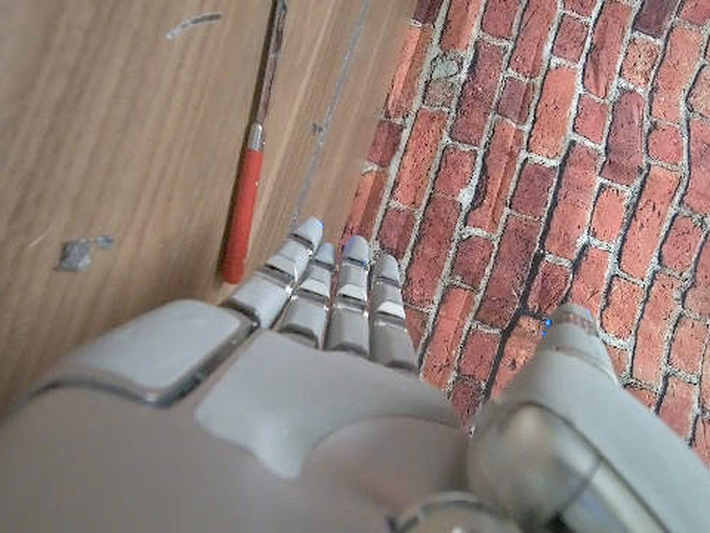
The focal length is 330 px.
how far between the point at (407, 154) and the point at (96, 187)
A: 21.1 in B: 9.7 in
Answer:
A
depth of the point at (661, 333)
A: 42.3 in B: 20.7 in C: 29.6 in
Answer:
B
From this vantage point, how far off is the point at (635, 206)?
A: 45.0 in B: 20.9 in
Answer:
B
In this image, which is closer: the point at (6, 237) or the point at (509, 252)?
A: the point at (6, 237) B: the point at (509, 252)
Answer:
A
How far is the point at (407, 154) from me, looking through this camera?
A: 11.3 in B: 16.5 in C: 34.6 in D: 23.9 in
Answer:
D
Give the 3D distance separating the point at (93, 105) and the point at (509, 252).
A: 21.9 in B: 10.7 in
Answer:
A
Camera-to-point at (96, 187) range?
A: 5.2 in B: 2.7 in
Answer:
A
